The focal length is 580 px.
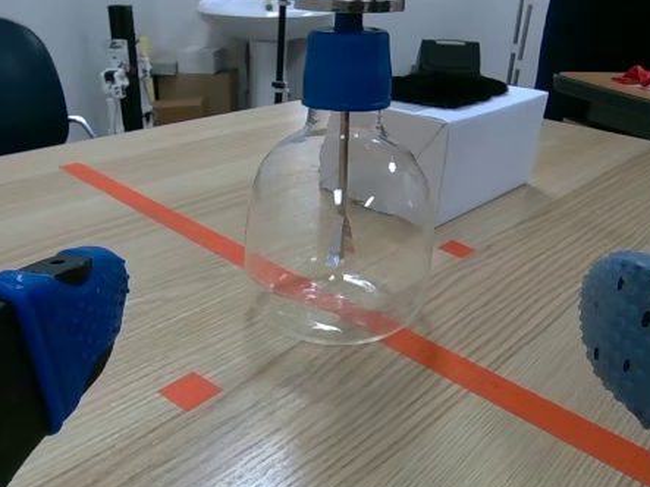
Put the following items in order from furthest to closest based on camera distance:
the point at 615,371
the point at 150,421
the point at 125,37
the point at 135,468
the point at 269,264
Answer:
1. the point at 125,37
2. the point at 269,264
3. the point at 150,421
4. the point at 135,468
5. the point at 615,371

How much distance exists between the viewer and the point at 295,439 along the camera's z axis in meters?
0.227

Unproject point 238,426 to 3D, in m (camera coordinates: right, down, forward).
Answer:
(-0.035, 0.075, 0.231)

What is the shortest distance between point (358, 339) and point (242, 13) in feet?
6.852

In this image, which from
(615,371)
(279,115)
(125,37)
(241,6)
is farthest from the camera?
(241,6)

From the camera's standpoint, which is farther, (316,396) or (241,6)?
(241,6)

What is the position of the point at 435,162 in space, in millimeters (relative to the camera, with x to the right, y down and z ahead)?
(75, -55, 405)

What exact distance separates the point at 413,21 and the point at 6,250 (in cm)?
254.1

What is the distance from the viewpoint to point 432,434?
23.4 cm

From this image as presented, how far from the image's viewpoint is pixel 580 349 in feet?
0.972

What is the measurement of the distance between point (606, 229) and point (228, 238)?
0.927ft

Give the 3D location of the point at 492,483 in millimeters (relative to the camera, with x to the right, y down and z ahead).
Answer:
(63, 90, 213)

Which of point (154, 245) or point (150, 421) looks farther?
point (154, 245)

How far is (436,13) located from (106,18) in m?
1.383

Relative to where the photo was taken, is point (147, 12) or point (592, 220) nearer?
point (592, 220)

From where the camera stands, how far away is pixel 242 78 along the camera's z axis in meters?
2.647

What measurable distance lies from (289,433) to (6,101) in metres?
0.877

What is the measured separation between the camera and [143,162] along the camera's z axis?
0.530m

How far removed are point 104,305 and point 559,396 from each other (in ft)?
0.734

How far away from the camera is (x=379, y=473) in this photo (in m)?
0.214

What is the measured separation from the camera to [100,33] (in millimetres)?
2254

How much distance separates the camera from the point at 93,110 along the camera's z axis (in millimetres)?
2333

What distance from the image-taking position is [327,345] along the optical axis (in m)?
0.275
